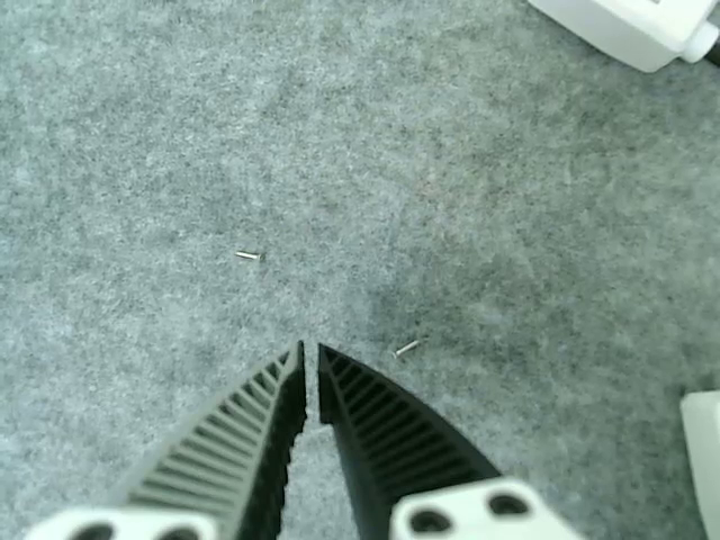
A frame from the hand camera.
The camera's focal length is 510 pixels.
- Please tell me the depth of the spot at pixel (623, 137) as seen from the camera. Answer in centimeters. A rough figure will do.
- 15 cm
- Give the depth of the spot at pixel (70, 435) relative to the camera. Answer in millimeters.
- 155 mm
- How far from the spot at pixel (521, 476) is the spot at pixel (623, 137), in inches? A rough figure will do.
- 4 in
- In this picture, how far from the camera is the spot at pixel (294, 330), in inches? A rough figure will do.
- 6 in
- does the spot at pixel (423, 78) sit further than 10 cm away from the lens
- yes
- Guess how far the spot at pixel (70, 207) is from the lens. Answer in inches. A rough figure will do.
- 6 in
